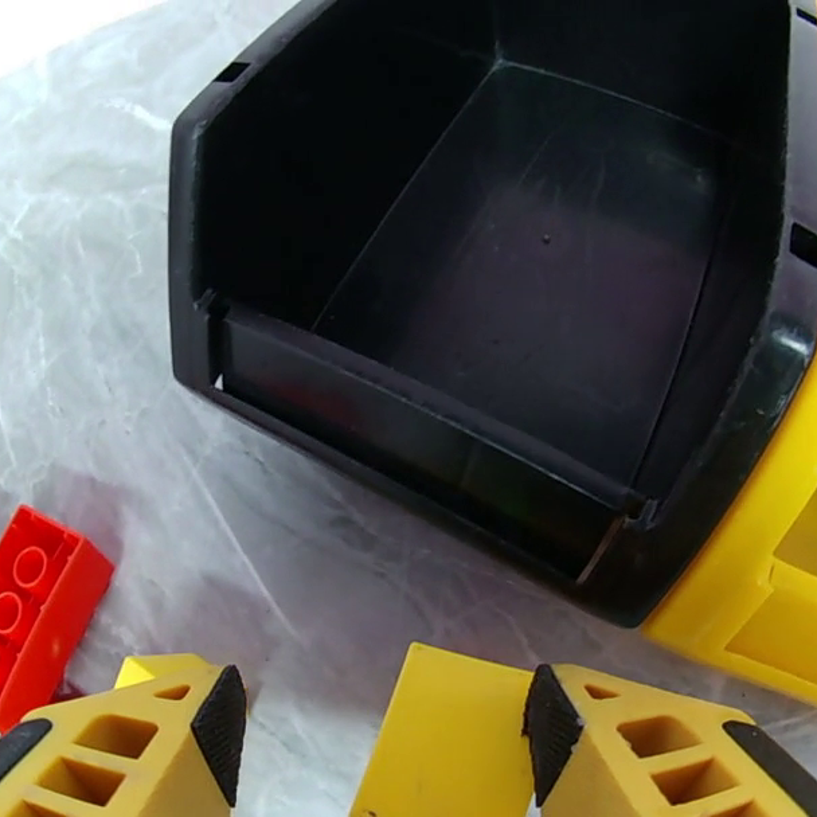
Measured left/right from the fingertips, the black bin located at x=528, y=269 sits 40mm to the right.
The straight-line distance between the gripper tips and the yellow brick located at x=441, y=739 is 16mm.
The approach depth from the fingertips to the black bin located at x=528, y=269 is about 99mm.
